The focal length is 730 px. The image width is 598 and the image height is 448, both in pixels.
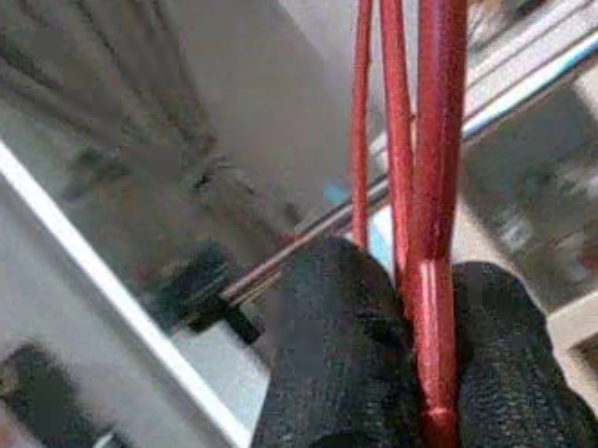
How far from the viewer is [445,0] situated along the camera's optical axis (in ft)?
0.219

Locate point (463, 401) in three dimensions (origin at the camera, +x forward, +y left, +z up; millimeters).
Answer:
(68, -16, -17)

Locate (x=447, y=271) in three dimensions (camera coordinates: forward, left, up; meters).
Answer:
(0.075, -0.015, -0.005)

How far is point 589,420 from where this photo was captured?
0.067 meters

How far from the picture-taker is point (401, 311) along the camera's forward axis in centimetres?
7.8

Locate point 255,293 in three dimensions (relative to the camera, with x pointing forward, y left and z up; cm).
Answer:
(68.6, 3.9, -6.5)

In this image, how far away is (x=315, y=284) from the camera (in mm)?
82

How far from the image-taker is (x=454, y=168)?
0.233 ft

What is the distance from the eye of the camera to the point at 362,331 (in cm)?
7.2

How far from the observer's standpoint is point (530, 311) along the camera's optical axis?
8.0 centimetres

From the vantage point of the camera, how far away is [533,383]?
0.219 feet

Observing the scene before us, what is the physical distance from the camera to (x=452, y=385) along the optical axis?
0.069 meters

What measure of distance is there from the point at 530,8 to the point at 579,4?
0.780ft
